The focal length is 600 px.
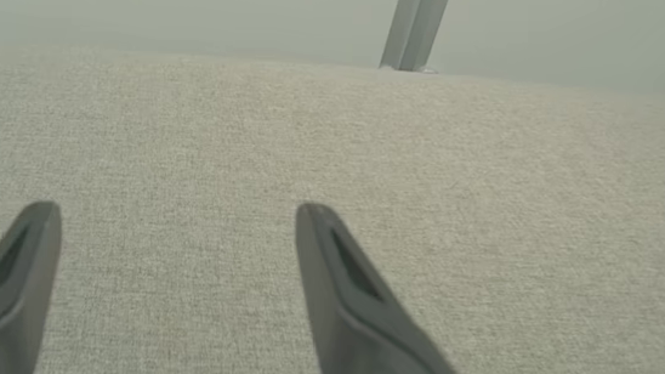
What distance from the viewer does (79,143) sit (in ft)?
0.99

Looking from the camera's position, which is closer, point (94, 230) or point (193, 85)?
point (94, 230)

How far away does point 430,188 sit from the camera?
335 mm

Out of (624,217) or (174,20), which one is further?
(174,20)

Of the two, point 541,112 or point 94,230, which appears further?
point 541,112

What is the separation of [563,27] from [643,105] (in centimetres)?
43.5

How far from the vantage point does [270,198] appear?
0.972 feet

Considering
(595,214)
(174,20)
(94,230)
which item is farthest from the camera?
(174,20)

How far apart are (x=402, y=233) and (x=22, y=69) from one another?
260 millimetres

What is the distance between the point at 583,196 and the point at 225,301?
0.22 metres

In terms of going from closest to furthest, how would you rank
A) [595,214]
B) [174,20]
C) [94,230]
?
[94,230] < [595,214] < [174,20]

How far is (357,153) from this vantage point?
1.149 ft

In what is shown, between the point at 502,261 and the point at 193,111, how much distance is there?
7.26 inches

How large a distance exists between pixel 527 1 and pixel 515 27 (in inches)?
1.37

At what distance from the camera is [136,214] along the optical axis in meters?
0.26

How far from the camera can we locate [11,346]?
0.07 meters

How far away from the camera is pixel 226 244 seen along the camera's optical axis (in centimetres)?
26.2

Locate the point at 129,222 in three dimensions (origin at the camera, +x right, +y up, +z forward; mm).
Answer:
(-90, -17, 258)

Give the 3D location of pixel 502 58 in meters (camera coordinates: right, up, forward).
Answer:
(0.225, 0.173, 0.905)

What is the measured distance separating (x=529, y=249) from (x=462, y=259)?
3.7 cm

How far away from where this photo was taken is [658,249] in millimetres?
334

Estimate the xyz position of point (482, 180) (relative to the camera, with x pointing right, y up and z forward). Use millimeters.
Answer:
(78, 3, 354)

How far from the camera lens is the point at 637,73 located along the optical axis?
986 mm
